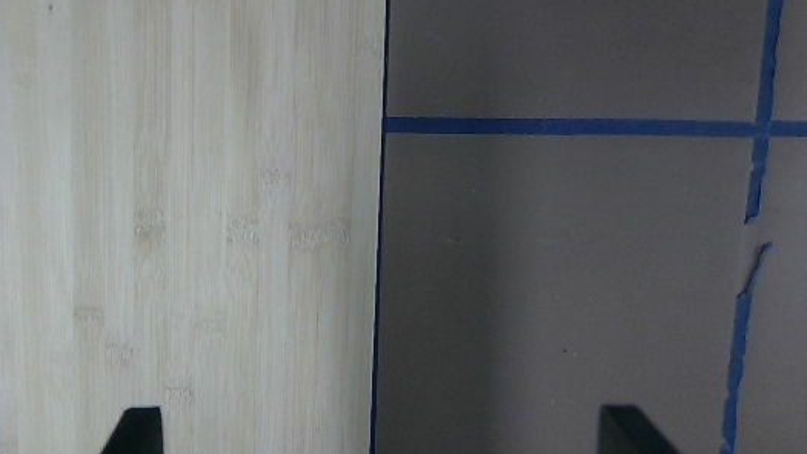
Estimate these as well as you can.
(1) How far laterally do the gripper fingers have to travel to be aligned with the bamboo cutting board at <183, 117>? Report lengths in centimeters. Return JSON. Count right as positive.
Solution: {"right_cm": -9.7}
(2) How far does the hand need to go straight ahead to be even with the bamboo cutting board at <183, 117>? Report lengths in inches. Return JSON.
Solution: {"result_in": 11.0}
